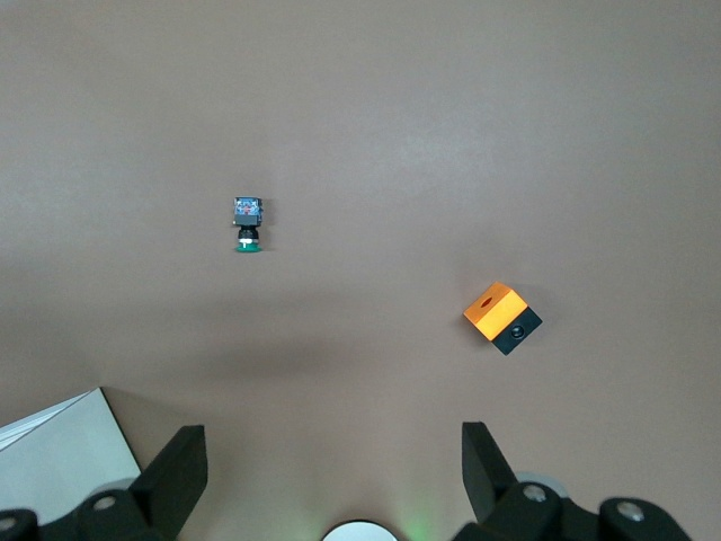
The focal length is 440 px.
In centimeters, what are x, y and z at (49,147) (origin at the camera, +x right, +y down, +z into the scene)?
(-46.8, -18.7, 64.3)

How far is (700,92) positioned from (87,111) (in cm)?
89.7

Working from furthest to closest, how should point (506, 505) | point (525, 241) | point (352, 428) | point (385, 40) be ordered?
1. point (352, 428)
2. point (525, 241)
3. point (385, 40)
4. point (506, 505)

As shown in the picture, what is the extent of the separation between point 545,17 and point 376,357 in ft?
1.827

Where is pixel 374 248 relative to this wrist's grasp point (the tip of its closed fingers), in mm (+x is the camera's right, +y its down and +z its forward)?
(28, -96, 499)

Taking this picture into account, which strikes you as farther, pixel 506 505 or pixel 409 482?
pixel 409 482

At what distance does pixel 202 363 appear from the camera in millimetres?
688

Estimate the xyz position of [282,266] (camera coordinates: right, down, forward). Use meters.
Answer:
(-0.124, -0.009, 0.667)

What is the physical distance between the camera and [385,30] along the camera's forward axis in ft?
2.031

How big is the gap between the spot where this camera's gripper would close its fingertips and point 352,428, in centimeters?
57.4

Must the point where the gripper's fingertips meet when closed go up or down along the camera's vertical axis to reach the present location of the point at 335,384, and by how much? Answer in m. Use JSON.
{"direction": "down", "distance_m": 0.119}

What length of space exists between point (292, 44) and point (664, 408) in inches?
31.77

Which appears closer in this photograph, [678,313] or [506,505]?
[506,505]

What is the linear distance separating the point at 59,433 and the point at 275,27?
63.4 centimetres

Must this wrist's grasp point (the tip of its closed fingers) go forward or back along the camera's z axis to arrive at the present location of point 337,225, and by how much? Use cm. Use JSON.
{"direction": "forward", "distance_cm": 49.5}

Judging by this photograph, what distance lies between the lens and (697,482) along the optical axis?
71.5 cm

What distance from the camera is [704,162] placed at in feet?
2.110

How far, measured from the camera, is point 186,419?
701 mm

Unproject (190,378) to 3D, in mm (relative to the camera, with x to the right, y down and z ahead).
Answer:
(-274, 169, 692)

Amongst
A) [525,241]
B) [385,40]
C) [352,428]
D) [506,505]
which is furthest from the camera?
[352,428]

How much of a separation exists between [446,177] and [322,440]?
0.459m

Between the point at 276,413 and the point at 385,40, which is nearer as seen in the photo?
the point at 385,40

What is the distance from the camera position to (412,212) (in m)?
0.656

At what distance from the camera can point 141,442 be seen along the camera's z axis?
70.6 cm

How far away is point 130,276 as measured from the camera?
2.199ft

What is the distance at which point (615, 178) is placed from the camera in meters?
0.647

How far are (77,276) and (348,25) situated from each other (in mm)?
557
